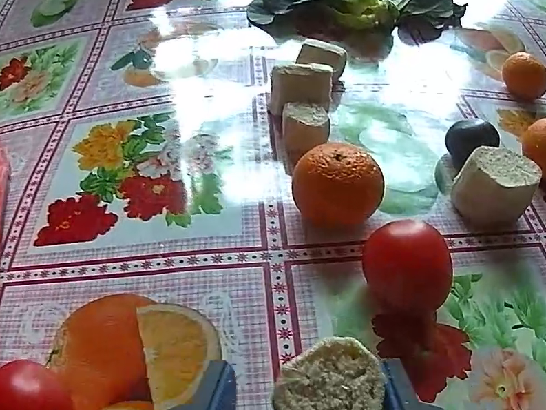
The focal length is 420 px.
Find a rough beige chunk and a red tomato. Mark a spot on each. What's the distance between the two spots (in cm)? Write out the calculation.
Rough beige chunk: pixel (330, 392), depth ≈ 10.0 cm
Red tomato: pixel (406, 255), depth ≈ 13.5 cm
Offset in the image plane ≈ 4.3 cm
Depth offset = 13.5 - 10.0 = 3.5 cm
Straight-line distance = sqrt(offset in the image plane^2 + depth offset^2) = sqrt(4.3^2 + 3.5^2) = 5.5 cm
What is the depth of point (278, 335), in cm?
14.4
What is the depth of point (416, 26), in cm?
29.8
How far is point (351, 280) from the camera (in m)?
0.159
